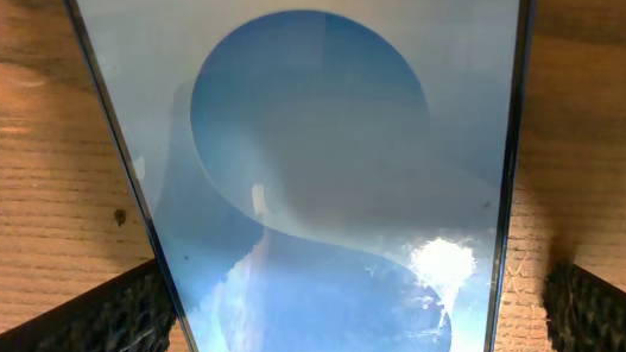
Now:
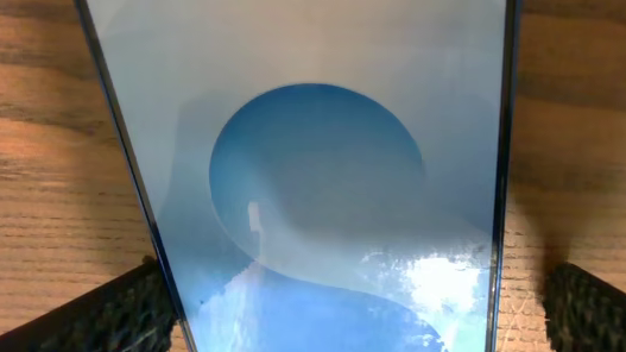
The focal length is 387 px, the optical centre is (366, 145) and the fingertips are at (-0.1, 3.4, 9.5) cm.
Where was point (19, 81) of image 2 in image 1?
out of view
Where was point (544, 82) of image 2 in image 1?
[549, 13]
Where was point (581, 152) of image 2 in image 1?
[589, 97]
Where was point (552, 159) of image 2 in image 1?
[557, 105]
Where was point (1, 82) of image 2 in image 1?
out of view
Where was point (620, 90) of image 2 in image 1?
out of view
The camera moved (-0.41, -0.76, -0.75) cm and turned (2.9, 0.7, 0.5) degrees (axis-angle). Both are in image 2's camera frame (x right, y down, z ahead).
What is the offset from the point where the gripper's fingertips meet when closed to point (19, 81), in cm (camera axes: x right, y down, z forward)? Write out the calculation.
Same point in image 1: out of view, so can't triangulate
Depth ≈ 7.8 cm
Right of the camera = (x - centre x) · depth / focal length = (19 - 366) · 7.8 / 387 = -7.0 cm
Down from the camera = (y - centre y) · depth / focal length = (81 - 145) · 7.8 / 387 = -1.3 cm
From the fingertips = (right, down, depth) - fingertips = (-7.0, -1.3, 7.8) - (-0.1, 3.4, 9.5) = (-6.9, -4.7, -1.7) cm
Between the fingers? no
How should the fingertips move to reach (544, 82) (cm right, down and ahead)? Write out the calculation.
Same point in image 1: (549, 13)
Lens distortion: small
Corrected for the turn = (549, 13) rotated by (-2.9, -0.7, -0.5) degrees = (539, 34)
Parallax in y = 34 - 82 = -48 px
Pixels from centre = 34 - 145 = -111 px
Depth = (focal length · move down - pixels from centre · move ahead) / parallax = (387 · (-0.76) - (-111) · (-0.75)) / (-48) = (-294.12 - 83.25) / (-48) = -377.37 / (-48) = 7.9 cm
Right of the camera = (x - centre x) · depth / focal length = (544 - 366) · 7.9 / 387 = 3.6 cm
Down from the camera = (y - centre y) · depth / focal length = (82 - 145) · 7.9 / 387 = -1.3 cm
From the fingertips = (right, down, depth) - fingertips = (3.6, -1.3, 7.9) - (-0.1, 3.4, 9.5) = (3.7, -4.7, -1.6) cm
Between the fingers? no
